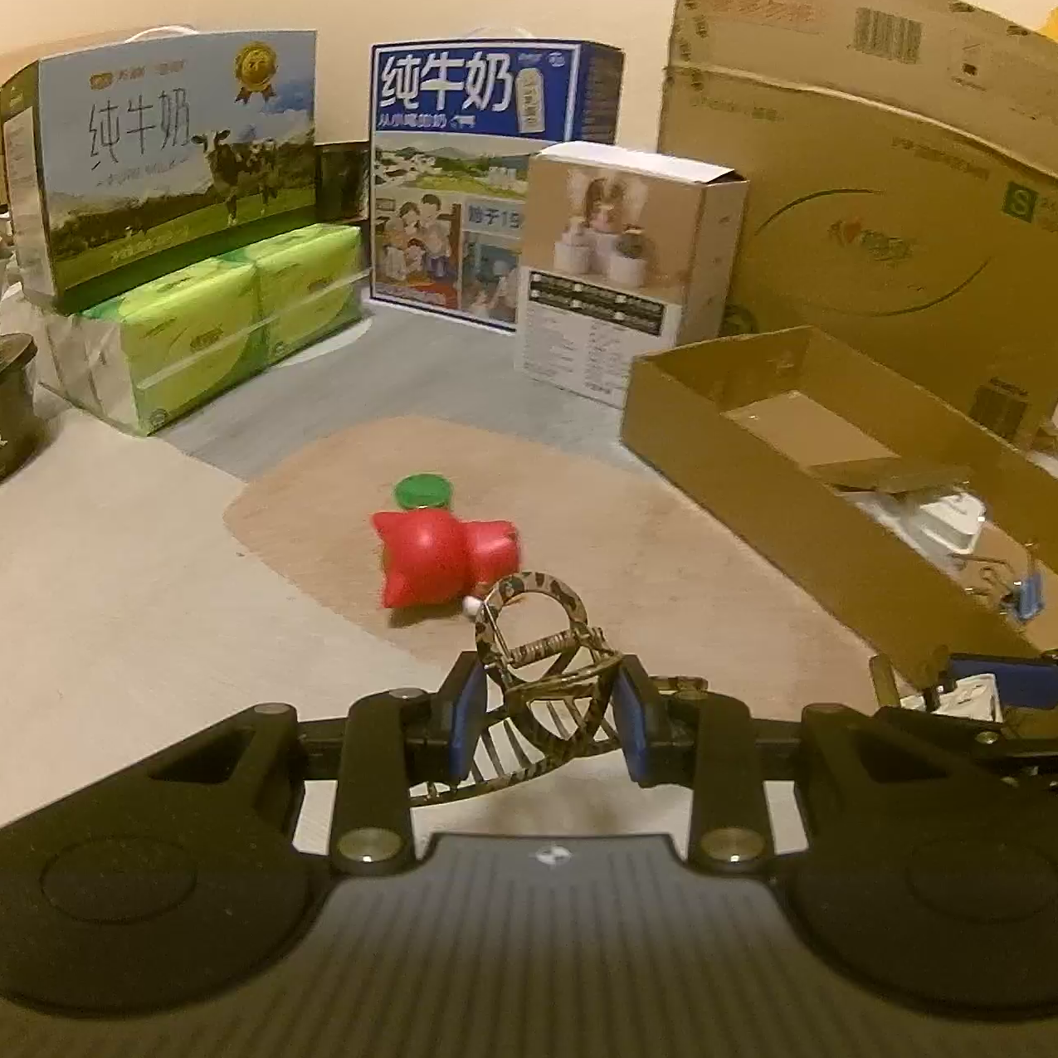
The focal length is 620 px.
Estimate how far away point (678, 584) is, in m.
0.323
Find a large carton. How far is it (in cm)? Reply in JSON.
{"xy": [901, 224], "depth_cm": 40.4}
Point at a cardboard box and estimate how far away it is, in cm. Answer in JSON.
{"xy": [735, 440], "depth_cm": 33.3}
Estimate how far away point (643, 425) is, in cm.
39.8
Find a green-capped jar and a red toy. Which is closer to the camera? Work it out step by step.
Green-capped jar: pixel (421, 491), depth ≈ 31.4 cm
Red toy: pixel (441, 560), depth ≈ 27.5 cm
Depths: 27.5 < 31.4
Closer: red toy
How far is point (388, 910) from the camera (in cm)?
4.9
